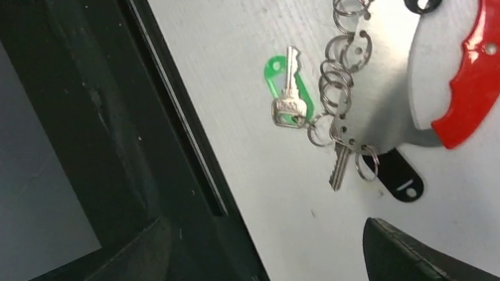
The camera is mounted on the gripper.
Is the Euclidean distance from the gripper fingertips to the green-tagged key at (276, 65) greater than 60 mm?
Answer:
Yes.
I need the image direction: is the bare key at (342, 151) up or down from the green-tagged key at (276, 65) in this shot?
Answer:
down
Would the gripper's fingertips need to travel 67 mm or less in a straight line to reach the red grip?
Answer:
No.
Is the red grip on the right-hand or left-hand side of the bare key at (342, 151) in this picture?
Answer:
right
